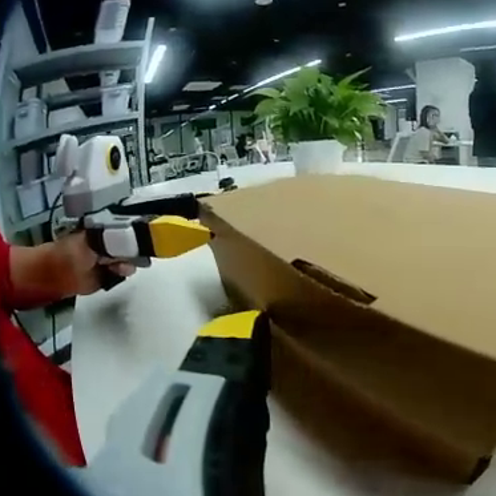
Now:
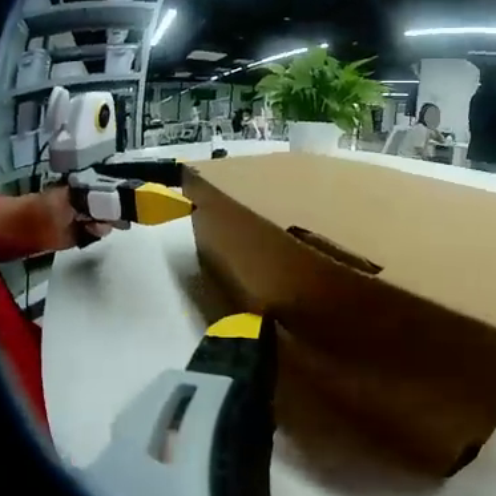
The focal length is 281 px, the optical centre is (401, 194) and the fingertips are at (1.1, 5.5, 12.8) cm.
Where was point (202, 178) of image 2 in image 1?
[215, 214]
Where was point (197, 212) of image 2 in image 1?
[215, 240]
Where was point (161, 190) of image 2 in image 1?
[176, 221]
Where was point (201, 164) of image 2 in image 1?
[212, 199]
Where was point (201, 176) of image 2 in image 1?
[214, 211]
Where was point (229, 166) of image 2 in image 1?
[237, 199]
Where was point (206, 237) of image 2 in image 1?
[226, 269]
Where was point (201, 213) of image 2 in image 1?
[219, 241]
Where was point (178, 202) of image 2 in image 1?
[195, 231]
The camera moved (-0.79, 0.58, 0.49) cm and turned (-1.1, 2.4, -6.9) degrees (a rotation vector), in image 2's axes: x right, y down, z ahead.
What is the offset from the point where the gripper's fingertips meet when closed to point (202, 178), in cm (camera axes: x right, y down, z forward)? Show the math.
In image 1: (215, 214)
Lens distortion: too large to triangulate
Depth ~ 15.2 cm
Right of the camera ~ -13.2 cm
Down from the camera ~ -1.0 cm
From the fingertips = (right, down, depth) - fingertips = (-13.2, -1.0, 15.2) - (1.1, 5.5, 12.8) = (-14.3, -6.5, 2.4) cm
Between the fingers? no
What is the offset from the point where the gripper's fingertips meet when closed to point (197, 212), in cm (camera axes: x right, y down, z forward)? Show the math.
In image 1: (215, 240)
Lens distortion: too large to triangulate
Depth ~ 17.6 cm
Right of the camera ~ -15.9 cm
Down from the camera ~ 1.4 cm
From the fingertips = (right, down, depth) - fingertips = (-15.9, 1.4, 17.6) - (1.1, 5.5, 12.8) = (-17.0, -4.1, 4.8) cm
Between the fingers? no
